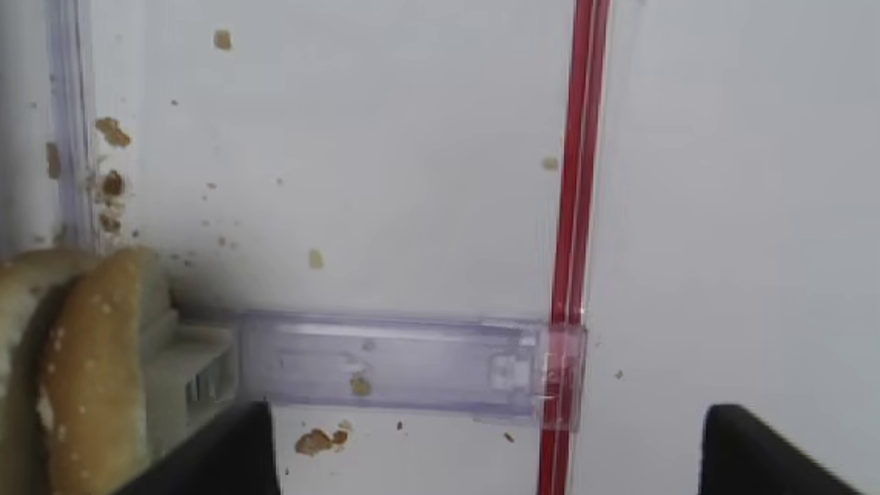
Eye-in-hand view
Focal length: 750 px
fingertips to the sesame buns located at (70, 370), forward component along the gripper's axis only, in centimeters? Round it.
6 centimeters

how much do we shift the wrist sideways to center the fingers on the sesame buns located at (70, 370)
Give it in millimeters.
left 100 millimeters

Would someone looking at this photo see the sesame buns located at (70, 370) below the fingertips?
no

